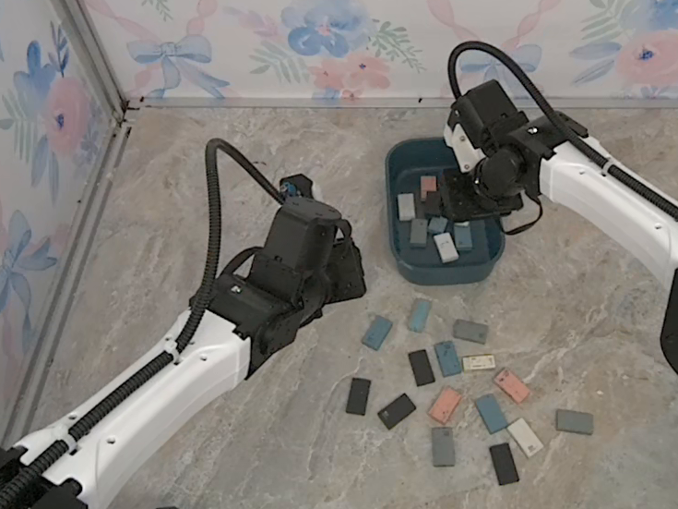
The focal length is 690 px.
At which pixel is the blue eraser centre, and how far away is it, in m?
(449, 360), 0.922 m
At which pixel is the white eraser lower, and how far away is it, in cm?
(520, 430), 86.5 cm
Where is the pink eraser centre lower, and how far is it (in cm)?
(446, 402), 88.7 cm
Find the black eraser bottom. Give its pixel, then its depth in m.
(505, 466), 0.842 m
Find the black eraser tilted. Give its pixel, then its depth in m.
(401, 407), 0.885 m
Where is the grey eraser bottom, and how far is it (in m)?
(444, 439), 0.861 m
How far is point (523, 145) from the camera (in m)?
0.695
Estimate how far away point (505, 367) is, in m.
0.922
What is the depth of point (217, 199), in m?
0.584
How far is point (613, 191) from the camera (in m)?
0.633
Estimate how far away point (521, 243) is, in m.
1.046
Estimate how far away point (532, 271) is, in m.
1.015
